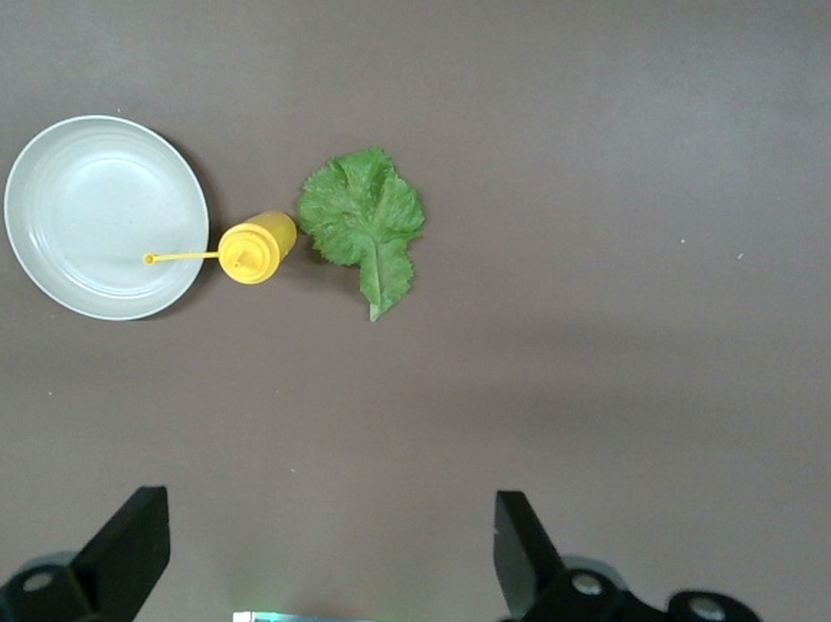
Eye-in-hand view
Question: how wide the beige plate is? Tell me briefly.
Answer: Maybe 19.6 cm.

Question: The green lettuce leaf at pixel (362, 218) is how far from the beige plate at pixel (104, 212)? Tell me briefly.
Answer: About 25.9 cm.

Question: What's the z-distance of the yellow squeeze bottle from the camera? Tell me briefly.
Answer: About 41.9 cm.

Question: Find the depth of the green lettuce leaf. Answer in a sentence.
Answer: The camera is 55.4 cm from the green lettuce leaf.

